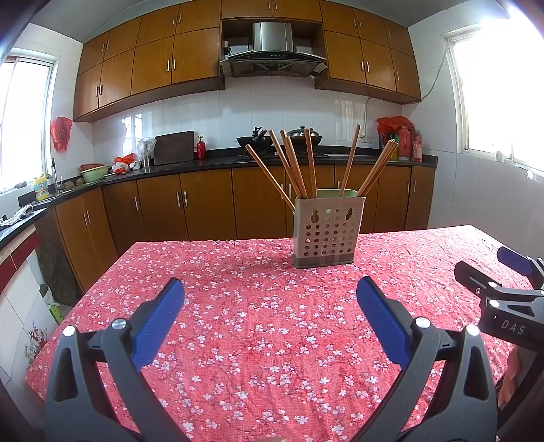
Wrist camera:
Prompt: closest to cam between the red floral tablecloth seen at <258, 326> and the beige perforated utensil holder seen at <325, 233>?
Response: the red floral tablecloth

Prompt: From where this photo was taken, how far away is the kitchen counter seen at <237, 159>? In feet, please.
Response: about 5.0 ft

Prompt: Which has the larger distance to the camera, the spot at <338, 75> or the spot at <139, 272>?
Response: the spot at <338, 75>

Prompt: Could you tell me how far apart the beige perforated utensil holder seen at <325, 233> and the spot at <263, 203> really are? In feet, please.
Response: about 3.8 ft

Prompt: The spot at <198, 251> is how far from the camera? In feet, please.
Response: about 1.6 ft

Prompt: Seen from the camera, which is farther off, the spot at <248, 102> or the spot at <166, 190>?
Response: the spot at <248, 102>

